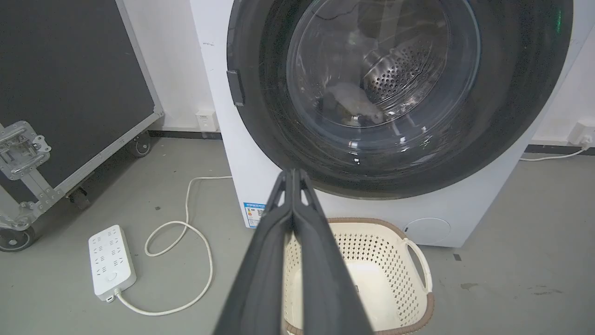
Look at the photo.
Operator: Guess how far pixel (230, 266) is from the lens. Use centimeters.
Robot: Roughly 63.1 cm.
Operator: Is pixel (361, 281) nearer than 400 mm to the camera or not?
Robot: No
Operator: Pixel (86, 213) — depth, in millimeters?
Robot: It's about 831 mm away.
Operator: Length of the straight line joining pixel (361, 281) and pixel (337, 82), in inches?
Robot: Roughly 19.0 in.
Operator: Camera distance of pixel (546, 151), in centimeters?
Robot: Approximately 92.5 cm.
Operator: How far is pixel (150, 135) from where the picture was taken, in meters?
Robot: Roughly 1.279 m.
